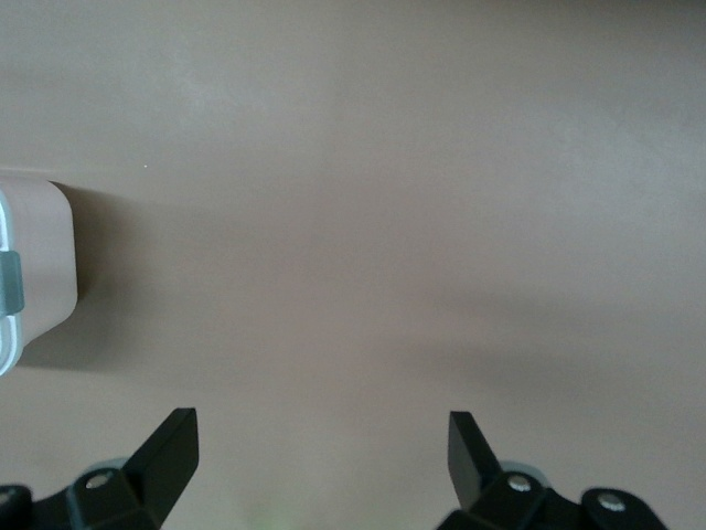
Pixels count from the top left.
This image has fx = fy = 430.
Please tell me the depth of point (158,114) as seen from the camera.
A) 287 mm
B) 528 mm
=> B) 528 mm
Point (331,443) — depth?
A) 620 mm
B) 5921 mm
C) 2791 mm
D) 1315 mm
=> A) 620 mm
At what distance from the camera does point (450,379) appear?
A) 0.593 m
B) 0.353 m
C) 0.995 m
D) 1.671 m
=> A) 0.593 m
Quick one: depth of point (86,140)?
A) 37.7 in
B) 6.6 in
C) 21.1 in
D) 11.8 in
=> C) 21.1 in
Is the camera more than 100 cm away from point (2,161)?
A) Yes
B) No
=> B) No
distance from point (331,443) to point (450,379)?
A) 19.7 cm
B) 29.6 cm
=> A) 19.7 cm
